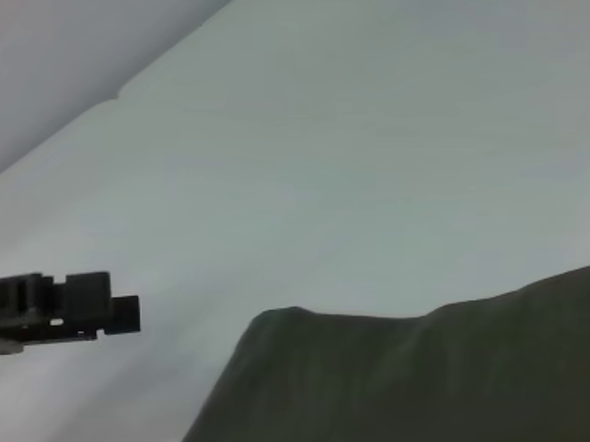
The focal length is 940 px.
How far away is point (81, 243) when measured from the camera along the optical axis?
2.243ft

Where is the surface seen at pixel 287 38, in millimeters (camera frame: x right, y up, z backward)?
(-7, 166, -848)

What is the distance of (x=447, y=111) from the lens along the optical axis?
0.605 metres

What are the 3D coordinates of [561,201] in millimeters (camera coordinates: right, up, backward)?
(134, 10, -479)

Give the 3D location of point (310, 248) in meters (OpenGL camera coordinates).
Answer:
(0.009, -0.016, -0.543)

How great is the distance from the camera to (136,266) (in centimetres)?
61.8

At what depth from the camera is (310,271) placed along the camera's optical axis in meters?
0.523

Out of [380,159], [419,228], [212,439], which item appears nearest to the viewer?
[212,439]

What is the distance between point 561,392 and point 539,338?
3.4 cm

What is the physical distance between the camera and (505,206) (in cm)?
49.5

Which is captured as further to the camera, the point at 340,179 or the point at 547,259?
the point at 340,179

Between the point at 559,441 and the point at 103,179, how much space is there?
49.5cm

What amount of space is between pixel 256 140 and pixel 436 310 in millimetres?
287

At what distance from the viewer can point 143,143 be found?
2.601ft

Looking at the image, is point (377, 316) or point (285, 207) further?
point (285, 207)

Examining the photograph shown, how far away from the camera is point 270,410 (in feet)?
1.446

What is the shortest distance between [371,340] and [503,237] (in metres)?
0.086

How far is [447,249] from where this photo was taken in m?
0.485

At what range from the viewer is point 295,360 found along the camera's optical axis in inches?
18.12

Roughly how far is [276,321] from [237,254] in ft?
0.300

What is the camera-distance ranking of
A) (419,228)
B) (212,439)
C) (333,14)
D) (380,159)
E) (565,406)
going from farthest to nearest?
(333,14) → (380,159) → (419,228) → (212,439) → (565,406)

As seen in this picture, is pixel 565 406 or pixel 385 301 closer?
pixel 565 406
